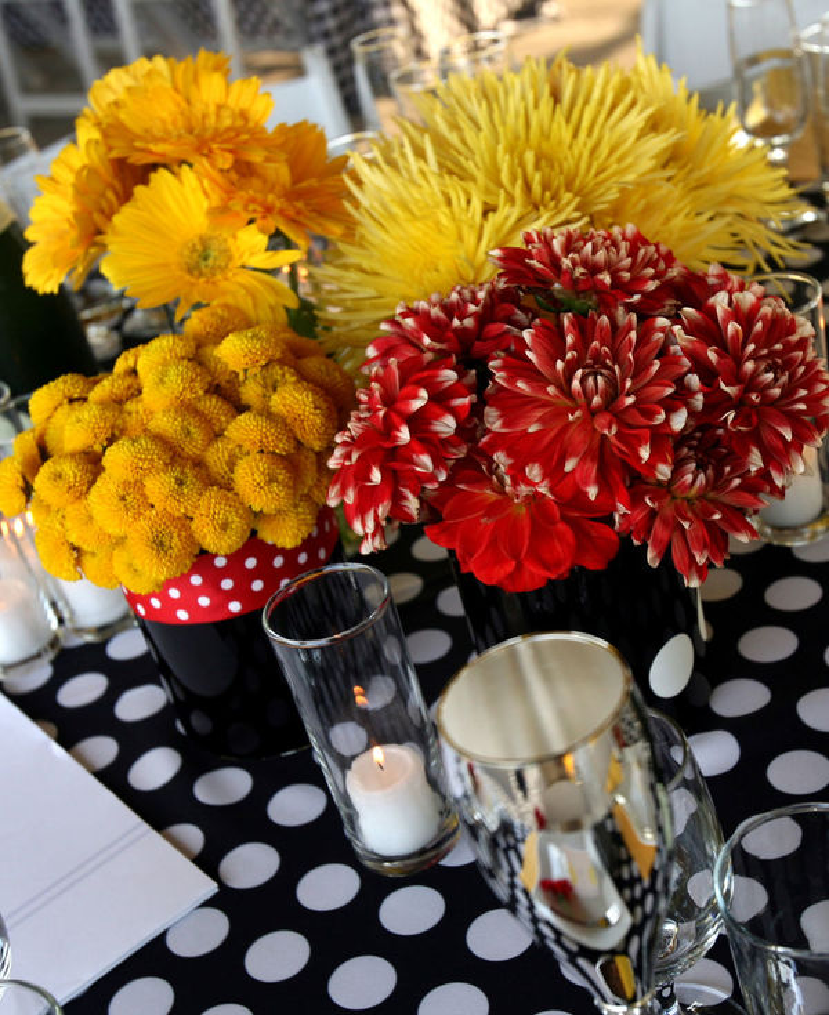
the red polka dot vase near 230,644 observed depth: 38in
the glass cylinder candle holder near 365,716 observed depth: 35in
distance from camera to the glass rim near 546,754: 26in
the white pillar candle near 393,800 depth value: 35in
